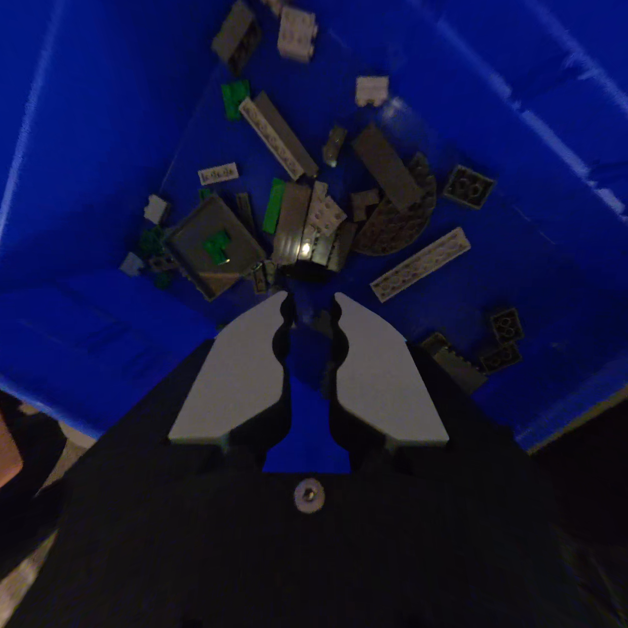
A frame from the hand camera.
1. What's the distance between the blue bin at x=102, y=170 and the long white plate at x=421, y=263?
18.0 centimetres
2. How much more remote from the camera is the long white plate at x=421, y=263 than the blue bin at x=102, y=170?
4.1 centimetres
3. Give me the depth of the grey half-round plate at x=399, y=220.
16.2 centimetres
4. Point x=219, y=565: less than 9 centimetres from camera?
yes
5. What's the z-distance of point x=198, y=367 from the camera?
8.2 centimetres
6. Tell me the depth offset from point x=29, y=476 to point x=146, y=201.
-45.1 centimetres
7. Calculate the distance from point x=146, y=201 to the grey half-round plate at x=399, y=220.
15.8 centimetres
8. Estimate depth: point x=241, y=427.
6.5 centimetres
